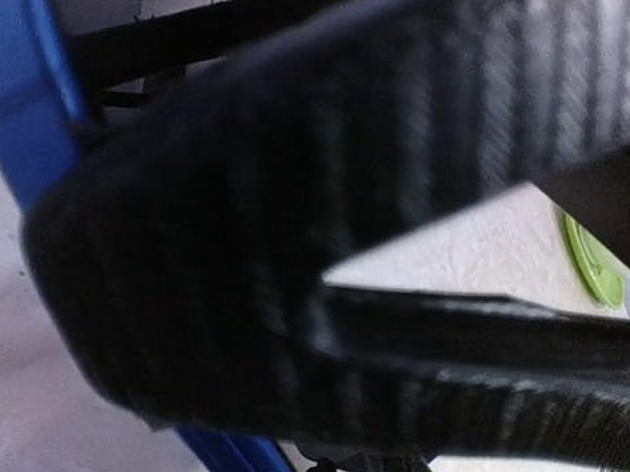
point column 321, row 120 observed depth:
27 millimetres.
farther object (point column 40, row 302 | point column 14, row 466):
Point column 40, row 302.
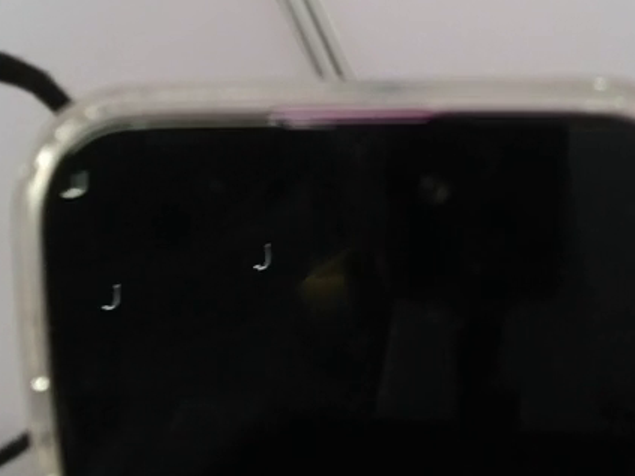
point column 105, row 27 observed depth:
745 millimetres.
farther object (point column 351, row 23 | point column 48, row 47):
Point column 351, row 23.
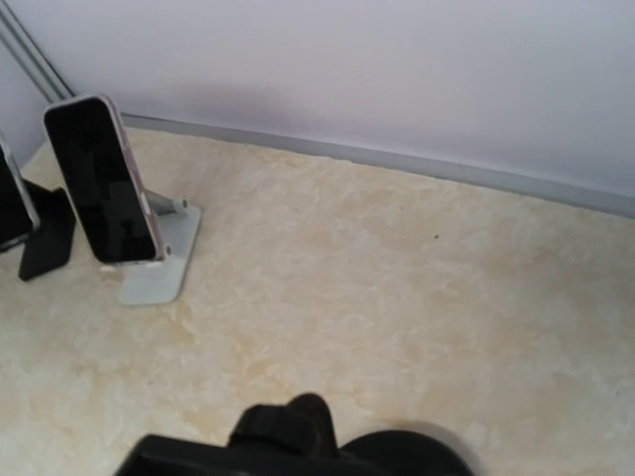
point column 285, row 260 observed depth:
437 millimetres.
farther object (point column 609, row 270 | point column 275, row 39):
Point column 275, row 39.
